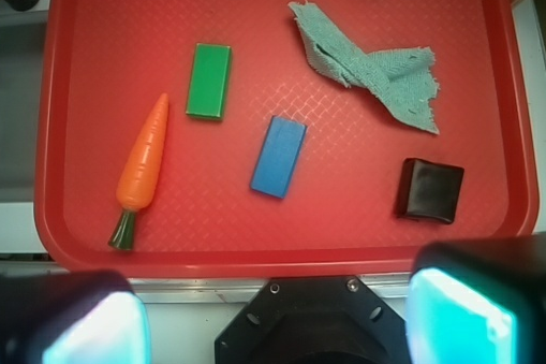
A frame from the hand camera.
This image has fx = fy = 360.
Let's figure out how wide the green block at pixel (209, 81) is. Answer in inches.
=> ~1.2 inches.
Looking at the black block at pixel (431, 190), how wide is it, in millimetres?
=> ~46 millimetres.
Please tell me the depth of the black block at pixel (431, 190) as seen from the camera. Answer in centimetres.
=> ~27.4 centimetres.
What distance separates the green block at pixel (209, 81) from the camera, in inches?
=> ~11.4 inches.
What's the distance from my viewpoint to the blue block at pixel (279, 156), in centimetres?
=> ~28.3 centimetres.
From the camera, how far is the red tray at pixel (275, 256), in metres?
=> ~0.283 metres.
